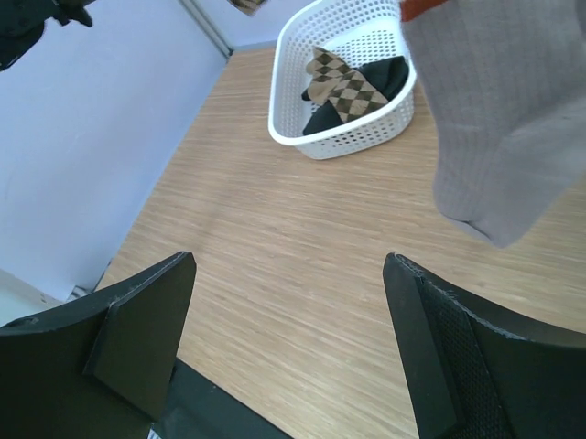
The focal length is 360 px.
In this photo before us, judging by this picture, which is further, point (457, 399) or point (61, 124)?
point (61, 124)

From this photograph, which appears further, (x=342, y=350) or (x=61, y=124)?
(x=61, y=124)

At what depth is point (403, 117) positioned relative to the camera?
1.696 feet

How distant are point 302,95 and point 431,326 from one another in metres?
0.599

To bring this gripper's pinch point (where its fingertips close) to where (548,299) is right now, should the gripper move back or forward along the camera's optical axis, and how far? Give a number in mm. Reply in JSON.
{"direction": "forward", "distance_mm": 216}

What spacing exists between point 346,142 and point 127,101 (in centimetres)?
57.3

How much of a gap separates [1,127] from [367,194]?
0.681 meters

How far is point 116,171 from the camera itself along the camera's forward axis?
840mm

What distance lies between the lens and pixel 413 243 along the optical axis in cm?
46.4

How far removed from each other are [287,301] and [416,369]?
1.363 ft

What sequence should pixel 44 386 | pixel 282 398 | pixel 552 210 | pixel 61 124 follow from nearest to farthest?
pixel 44 386 → pixel 552 210 → pixel 282 398 → pixel 61 124

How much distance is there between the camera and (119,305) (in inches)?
3.48

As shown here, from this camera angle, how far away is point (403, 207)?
49.5 cm

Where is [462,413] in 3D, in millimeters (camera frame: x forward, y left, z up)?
(83, -39, -46)

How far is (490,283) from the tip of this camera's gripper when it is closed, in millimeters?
339

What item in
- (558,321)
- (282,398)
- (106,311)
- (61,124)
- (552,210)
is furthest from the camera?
(61,124)

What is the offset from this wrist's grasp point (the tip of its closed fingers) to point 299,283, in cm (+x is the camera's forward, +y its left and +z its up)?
(37.4, -1.1, -7.5)

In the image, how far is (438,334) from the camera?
9.7 centimetres

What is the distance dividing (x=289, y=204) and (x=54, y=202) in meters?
0.522

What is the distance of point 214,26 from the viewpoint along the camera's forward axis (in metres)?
0.948

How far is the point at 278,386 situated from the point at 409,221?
10.97 inches

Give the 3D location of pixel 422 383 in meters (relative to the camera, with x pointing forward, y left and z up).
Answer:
(0.109, -0.039, -0.050)

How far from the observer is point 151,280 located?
0.108 metres

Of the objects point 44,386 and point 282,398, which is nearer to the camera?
point 44,386

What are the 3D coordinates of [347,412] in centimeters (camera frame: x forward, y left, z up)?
(41.3, -6.2, -22.4)

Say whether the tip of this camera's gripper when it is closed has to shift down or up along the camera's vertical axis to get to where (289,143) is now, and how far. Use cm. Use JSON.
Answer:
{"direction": "up", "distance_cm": 13.2}

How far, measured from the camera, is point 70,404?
7.0 centimetres
